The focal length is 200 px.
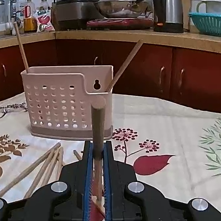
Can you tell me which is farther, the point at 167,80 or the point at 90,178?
the point at 167,80

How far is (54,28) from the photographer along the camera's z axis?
1313mm

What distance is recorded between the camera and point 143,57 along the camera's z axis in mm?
795

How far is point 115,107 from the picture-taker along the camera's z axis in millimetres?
610

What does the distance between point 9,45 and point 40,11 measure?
1.840 ft

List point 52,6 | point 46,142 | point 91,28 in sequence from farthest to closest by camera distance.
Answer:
point 52,6
point 91,28
point 46,142

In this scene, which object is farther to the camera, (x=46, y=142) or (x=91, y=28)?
(x=91, y=28)

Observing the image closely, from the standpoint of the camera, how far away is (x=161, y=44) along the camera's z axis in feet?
2.36

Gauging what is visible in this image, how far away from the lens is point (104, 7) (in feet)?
3.42

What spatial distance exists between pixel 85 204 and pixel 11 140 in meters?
0.41

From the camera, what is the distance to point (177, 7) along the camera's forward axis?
0.81 m

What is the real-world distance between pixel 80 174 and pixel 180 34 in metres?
0.84

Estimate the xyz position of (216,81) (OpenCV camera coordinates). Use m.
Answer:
(0.375, -0.097, 0.648)

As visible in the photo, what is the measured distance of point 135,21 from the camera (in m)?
1.00

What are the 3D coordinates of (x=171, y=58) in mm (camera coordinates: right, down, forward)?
(230, -190, 722)

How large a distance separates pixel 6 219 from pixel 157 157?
1.103ft

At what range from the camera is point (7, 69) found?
0.93 metres
